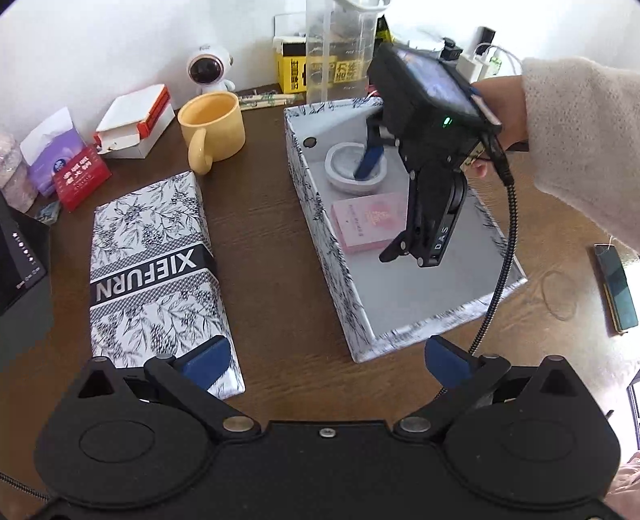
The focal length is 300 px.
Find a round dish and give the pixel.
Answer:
(351, 169)

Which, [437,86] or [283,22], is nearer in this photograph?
[437,86]

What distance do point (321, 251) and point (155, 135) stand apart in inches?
14.94

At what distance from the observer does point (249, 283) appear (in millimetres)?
319

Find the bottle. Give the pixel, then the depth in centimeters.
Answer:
(340, 46), 34.8 centimeters

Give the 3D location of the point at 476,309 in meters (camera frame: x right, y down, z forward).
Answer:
(0.133, 0.042, 0.230)

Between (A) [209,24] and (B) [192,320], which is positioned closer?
(B) [192,320]

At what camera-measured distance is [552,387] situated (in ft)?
0.225

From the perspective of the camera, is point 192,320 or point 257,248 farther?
point 257,248

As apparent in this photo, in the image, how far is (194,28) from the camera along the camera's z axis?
373 millimetres

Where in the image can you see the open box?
(319, 224)

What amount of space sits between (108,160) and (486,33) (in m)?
0.866

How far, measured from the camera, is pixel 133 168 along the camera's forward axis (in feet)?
1.361

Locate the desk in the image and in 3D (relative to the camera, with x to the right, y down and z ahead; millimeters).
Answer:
(272, 224), at (-57, -43, 356)

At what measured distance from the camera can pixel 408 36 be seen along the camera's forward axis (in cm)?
42.5

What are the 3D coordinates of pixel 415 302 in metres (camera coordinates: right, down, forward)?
(0.102, 0.045, 0.307)

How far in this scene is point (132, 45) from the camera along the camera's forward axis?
0.347 meters

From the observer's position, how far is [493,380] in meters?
0.072

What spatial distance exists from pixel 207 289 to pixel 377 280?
17.6cm

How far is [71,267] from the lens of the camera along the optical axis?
326 mm

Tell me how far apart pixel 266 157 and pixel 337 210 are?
0.148 meters
